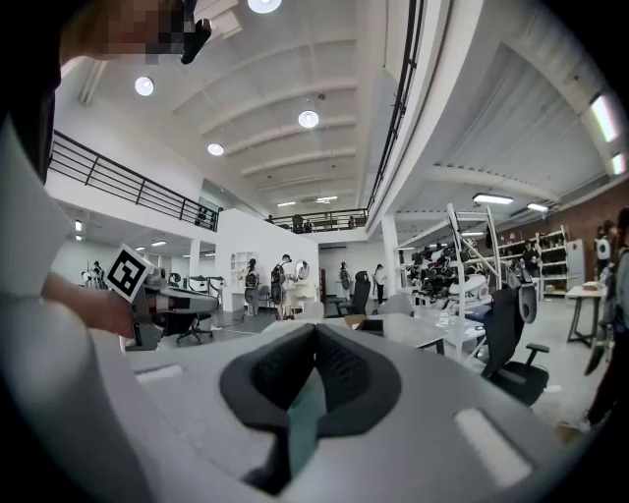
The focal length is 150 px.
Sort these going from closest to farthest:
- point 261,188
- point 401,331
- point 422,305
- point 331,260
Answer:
point 401,331, point 422,305, point 331,260, point 261,188

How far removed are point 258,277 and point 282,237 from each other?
1480 millimetres

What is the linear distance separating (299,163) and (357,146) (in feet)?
8.869

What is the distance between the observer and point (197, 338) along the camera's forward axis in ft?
6.204

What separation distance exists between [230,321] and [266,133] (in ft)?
21.401

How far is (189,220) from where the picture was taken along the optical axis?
4429 millimetres

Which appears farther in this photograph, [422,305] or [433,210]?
[433,210]

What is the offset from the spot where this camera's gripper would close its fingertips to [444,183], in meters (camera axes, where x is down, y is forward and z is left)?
(-1.342, 2.029, -2.476)

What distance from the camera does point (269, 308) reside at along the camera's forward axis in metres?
4.293

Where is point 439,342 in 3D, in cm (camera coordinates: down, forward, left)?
(52.1, 61.0, -70.8)

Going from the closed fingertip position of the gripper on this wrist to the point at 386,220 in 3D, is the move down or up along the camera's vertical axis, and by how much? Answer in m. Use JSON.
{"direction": "up", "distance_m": 0.757}

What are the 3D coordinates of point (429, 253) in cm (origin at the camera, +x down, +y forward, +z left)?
(4.6, 183.3, -166.6)

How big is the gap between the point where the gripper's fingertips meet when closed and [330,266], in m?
6.422

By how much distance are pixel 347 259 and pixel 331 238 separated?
50.93 inches

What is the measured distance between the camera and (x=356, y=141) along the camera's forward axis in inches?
201.78

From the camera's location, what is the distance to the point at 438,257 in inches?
58.47

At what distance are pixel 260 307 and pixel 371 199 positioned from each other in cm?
535.2

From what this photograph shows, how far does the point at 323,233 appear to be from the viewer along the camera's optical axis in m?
5.884

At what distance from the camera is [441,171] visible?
1.692m

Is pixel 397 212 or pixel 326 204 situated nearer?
pixel 397 212

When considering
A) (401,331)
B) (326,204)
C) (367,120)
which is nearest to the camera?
(401,331)

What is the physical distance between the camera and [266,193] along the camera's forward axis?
27.386 feet

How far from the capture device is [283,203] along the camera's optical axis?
8.935m

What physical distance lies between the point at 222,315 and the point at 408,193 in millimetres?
5137

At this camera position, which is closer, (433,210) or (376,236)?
(433,210)

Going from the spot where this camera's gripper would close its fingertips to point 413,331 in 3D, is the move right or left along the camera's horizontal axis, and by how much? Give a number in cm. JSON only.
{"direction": "right", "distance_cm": 63.4}

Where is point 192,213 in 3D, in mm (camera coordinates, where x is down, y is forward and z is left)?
(-1372, 4456, 4538)
